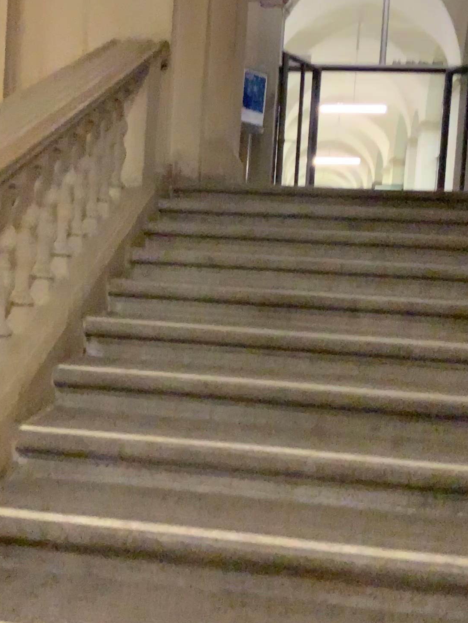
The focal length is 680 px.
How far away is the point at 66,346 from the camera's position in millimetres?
2745

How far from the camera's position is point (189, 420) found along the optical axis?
95.4 inches

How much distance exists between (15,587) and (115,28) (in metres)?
3.48

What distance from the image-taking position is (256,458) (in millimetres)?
2189

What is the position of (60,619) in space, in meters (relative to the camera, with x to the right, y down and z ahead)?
(-0.42, 0.75, 1.68)

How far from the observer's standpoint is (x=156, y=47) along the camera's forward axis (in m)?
4.01

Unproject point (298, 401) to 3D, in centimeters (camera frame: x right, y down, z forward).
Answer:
(24, 33, 254)

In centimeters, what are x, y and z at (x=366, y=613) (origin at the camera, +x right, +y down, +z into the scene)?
(35, 79, 182)

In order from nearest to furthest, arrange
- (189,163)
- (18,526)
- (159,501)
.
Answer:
(18,526), (159,501), (189,163)

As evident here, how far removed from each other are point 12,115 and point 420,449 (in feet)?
6.36

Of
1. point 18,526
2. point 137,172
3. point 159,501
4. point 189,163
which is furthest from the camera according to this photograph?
point 189,163

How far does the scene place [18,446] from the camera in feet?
7.44

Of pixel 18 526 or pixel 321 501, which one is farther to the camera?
pixel 321 501

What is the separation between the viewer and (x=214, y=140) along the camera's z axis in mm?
4491

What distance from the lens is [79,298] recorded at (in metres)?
2.89

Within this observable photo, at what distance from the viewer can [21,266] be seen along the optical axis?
258 cm

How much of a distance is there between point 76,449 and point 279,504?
2.24 ft

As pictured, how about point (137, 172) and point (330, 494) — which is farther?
point (137, 172)

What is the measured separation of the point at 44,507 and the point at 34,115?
58.1 inches

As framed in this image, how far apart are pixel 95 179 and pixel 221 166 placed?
1402mm

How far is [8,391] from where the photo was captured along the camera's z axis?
2245 mm

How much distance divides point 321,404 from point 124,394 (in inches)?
28.9

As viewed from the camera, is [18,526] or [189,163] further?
[189,163]
